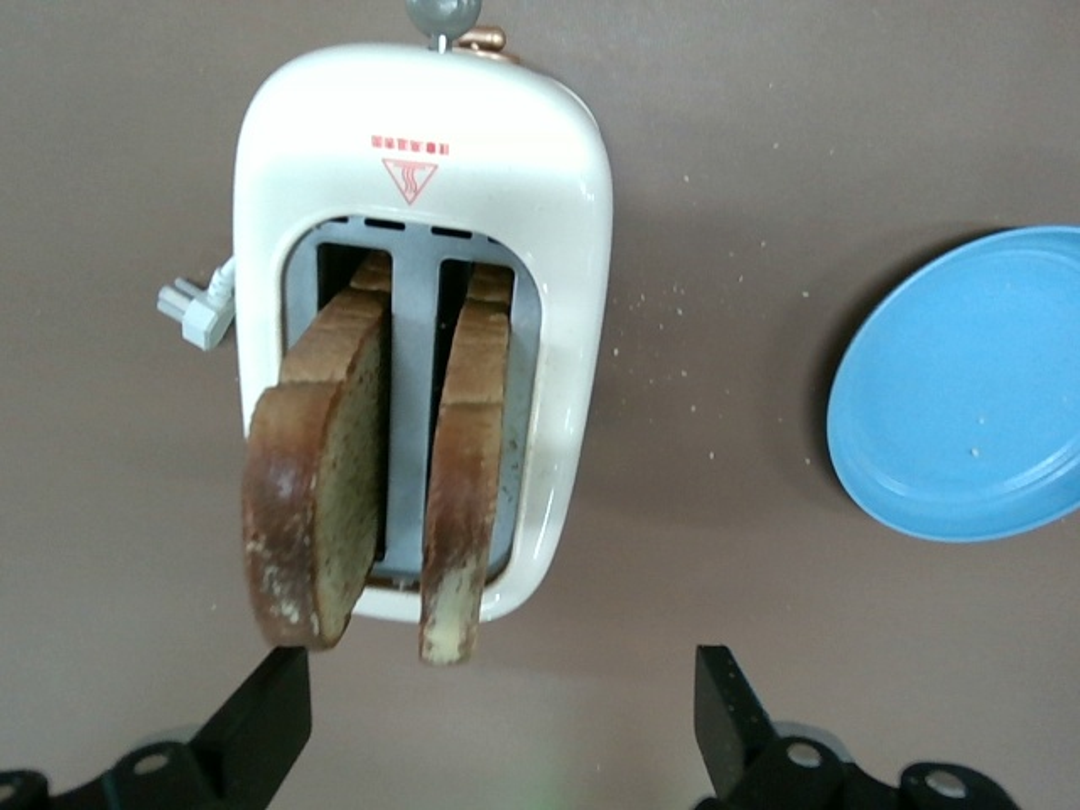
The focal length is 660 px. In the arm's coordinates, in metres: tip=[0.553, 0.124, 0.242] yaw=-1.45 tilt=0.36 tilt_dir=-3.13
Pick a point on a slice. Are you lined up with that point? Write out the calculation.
Slice: pixel (313, 488)
Going straight down, the gripper lands at: (527, 470)
Error right in the image: about -0.052 m
Error up in the image: about 0.035 m (as if seen from straight overhead; perspective puts the point's pixel below the landing spot)
Image right, in the arm's axes = (cos(yaw), sin(yaw)) = (cos(-1.45), sin(-1.45)) = (0.121, -0.993)
Image up, in the arm's axes = (-sin(yaw), cos(yaw)) = (0.993, 0.121)
Move = error right * image right + error up * image up = -0.052 * (0.121, -0.993) + 0.035 * (0.993, 0.121) = (0.028, 0.056) m
New position = tip + move = (0.553, 0.124) + (0.028, 0.056) = (0.581, 0.180) m
Distance to move = sqrt(0.028^2 + 0.056^2) = 0.063 m
Lined up (within 0.02 m)? 0.063 >= 0.02, so no
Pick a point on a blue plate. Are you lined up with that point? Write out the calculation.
Blue plate: pixel (954, 400)
Going straight down, the gripper lands at: (527, 470)
Error right in the image: about 0.251 m
Error up in the image: about -0.046 m (as if seen from straight overhead; perspective puts the point's pixel above the landing spot)
Image right, in the arm's axes = (cos(yaw), sin(yaw)) = (cos(-1.45), sin(-1.45)) = (0.121, -0.993)
Image up, in the arm's axes = (-sin(yaw), cos(yaw)) = (0.993, 0.121)
Move = error right * image right + error up * image up = 0.251 * (0.121, -0.993) + (-0.046) * (0.993, 0.121) = (-0.015, -0.255) m
New position = tip + move = (0.553, 0.124) + (-0.015, -0.255) = (0.538, -0.131) m
Distance to move = sqrt((-0.015)^2 + (-0.255)^2) = 0.255 m
Lined up (within 0.02 m)? 0.255 >= 0.02, so no
